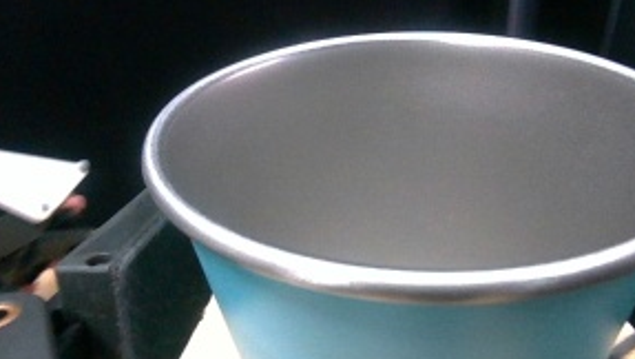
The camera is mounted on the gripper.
Tell me the distance from the viewpoint to the surface at (193, 16). (in inches)
Answer: 43.7 inches
If I'm looking through this camera, how far away is the surface at (54, 118) (inches)?
Answer: 42.3 inches
Looking at this photo, is the surface at (574, 32) farther from the camera than the surface at (43, 54)?
Answer: yes
depth from camera for the surface at (631, 56)
(in inches)
Answer: 46.4 inches
Find out if the surface at (129, 98) is farther than 81 inches from the camera
Answer: no
What depth does the camera see the surface at (162, 14) at (inches)?
Answer: 42.6 inches
